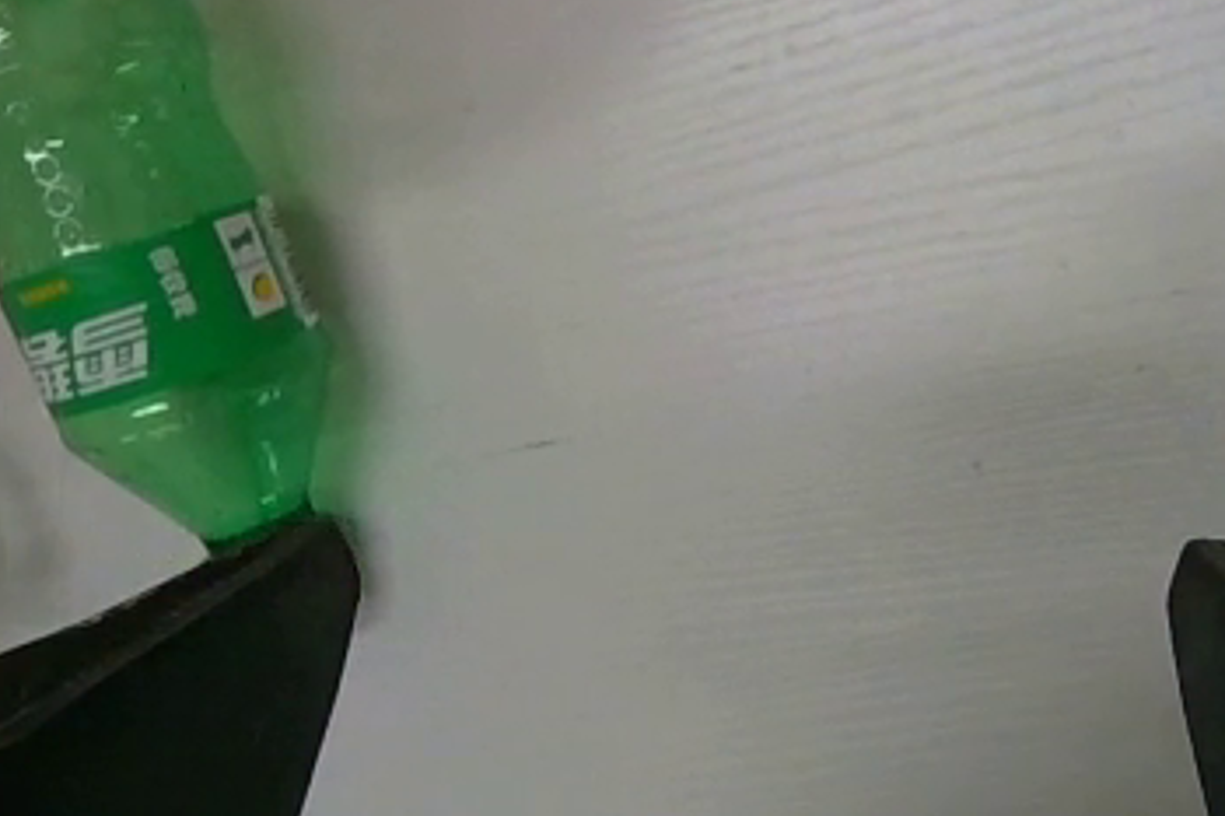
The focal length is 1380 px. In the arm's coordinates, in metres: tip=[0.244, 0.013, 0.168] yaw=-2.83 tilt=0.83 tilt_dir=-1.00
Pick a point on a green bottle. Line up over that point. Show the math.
Green bottle: pixel (50, 68)
Where the gripper would land: (981, 424)
Error right in the image ≈ -0.184 m
Error up in the image ≈ 0.074 m
Image right, in the arm's axes = (cos(yaw), sin(yaw)) = (cos(-2.83), sin(-2.83)) = (-0.952, -0.307)
Image up, in the arm's axes = (-sin(yaw), cos(yaw)) = (0.307, -0.952)
Move = error right × image right + error up × image up = -0.184 × (-0.952, -0.307) + 0.074 × (0.307, -0.952) = (0.198, -0.014) m
Target = tip + move = (0.244, 0.013) + (0.198, -0.014) = (0.442, -0.001) m
Length of the move = √(0.198² + (-0.014)²) = 0.198 m
Lined up already (within 0.02 m)? 0.198 ≥ 0.02, so no
